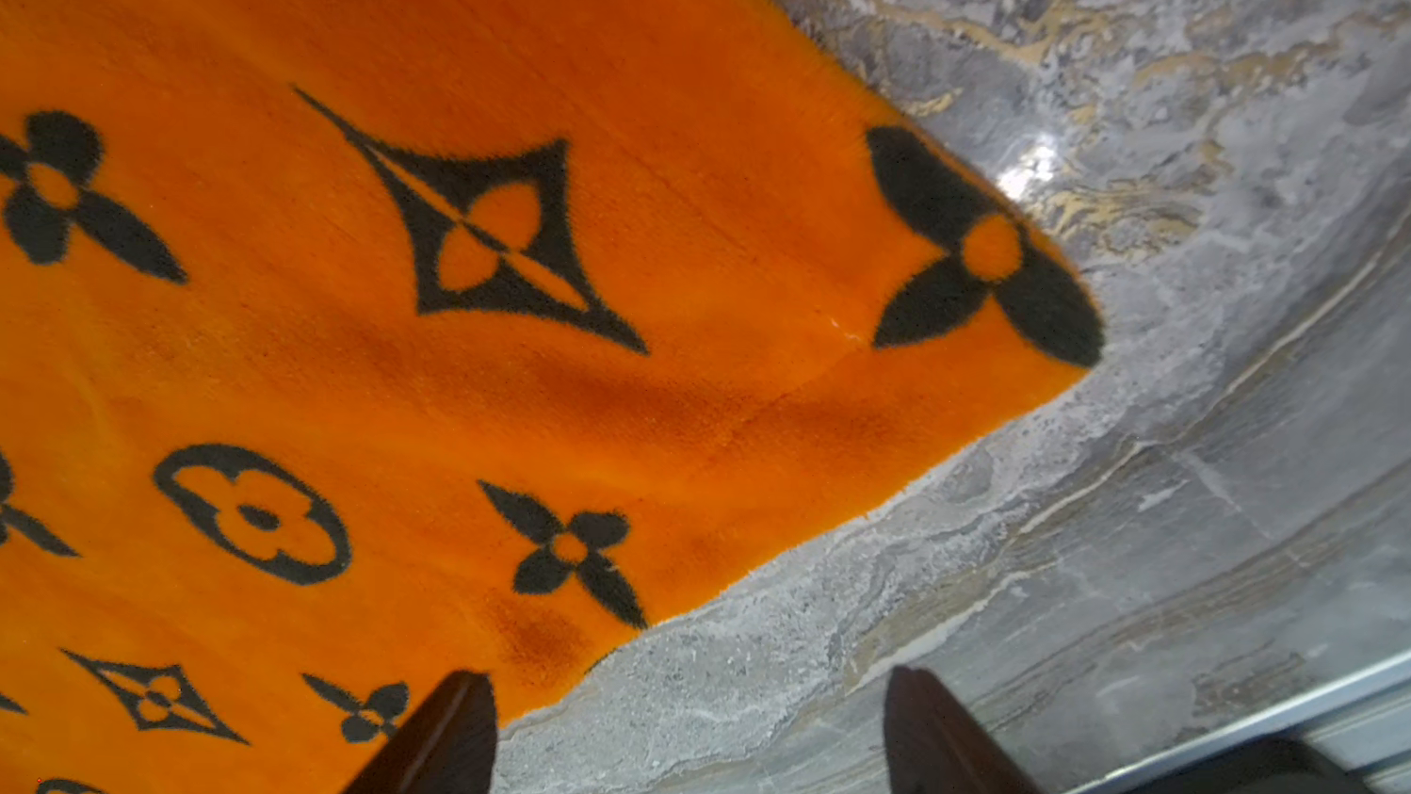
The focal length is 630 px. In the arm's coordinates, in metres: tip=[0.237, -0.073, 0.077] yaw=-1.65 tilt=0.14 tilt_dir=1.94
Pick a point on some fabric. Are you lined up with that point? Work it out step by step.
Fabric: pixel (401, 289)
Going straight down, the gripper lands at: (743, 426)
Gap right in the picture ≈ -0.080 m
Gap up in the picture ≈ 0.029 m
Picture right, in the arm's axes = (cos(yaw), sin(yaw)) = (cos(-1.65), sin(-1.65)) = (-0.079, -0.997)
Picture up, in the arm's axes = (-sin(yaw), cos(yaw)) = (0.997, -0.079)
Move = gap right * picture right + gap up * picture up = -0.080 * (-0.079, -0.997) + 0.029 * (0.997, -0.079) = (0.035, 0.077) m
Target = tip + move = (0.237, -0.073) + (0.035, 0.077) = (0.272, 0.004) m
Length of the move = sqrt(0.035^2 + 0.077^2) = 0.085 m
Lined up (within 0.02 m)? 0.085 >= 0.02, so no
